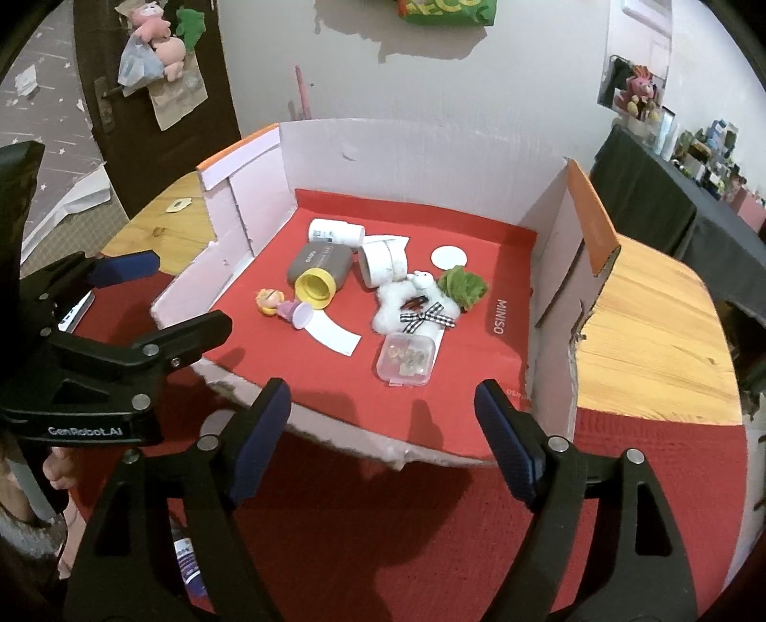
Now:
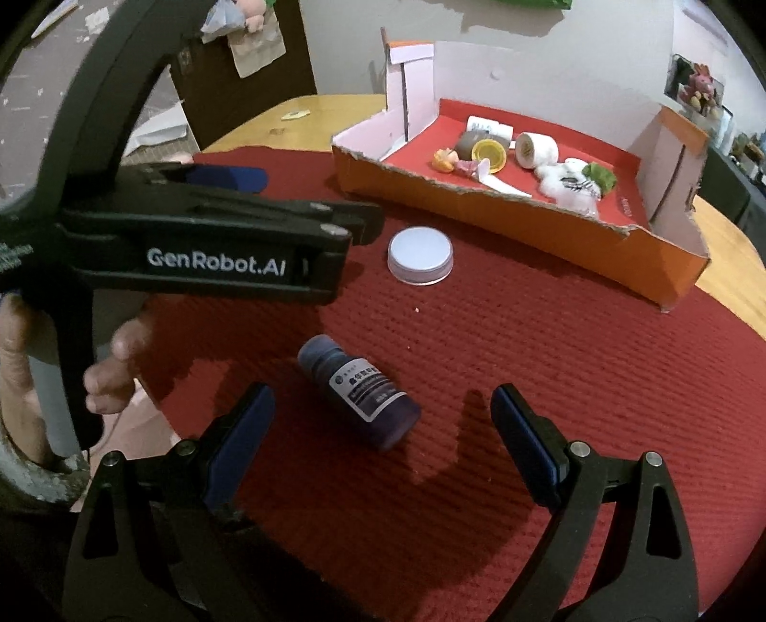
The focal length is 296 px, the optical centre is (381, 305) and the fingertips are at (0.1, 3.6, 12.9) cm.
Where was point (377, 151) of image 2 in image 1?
[213, 288]
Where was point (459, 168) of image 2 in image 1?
[279, 314]
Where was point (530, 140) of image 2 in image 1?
[366, 258]
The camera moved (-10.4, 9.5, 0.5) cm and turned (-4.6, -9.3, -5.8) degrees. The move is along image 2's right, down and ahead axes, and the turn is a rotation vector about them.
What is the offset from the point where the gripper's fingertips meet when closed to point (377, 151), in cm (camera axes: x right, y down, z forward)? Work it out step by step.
Same point in image 1: (213, 288)
Lens distortion: too large to triangulate
Depth by eye ≈ 24.6 cm
Right of the camera ≈ -0.3 cm
Down from the camera ≈ -14.1 cm
Offset = (right, down, depth) - fingertips = (-0.3, -14.1, 24.6) - (0.1, 3.6, 12.9) = (-0.4, -17.7, 11.7) cm
Between the fingers? no
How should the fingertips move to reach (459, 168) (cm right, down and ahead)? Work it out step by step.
Same point in image 1: (279, 314)
Lens distortion: too large to triangulate
Depth by eye ≈ 21.8 cm
Right of the camera ≈ 6.4 cm
Down from the camera ≈ -11.2 cm
Offset = (right, down, depth) - fingertips = (6.4, -11.2, 21.8) - (0.1, 3.6, 12.9) = (6.3, -14.8, 8.9) cm
Between the fingers? no
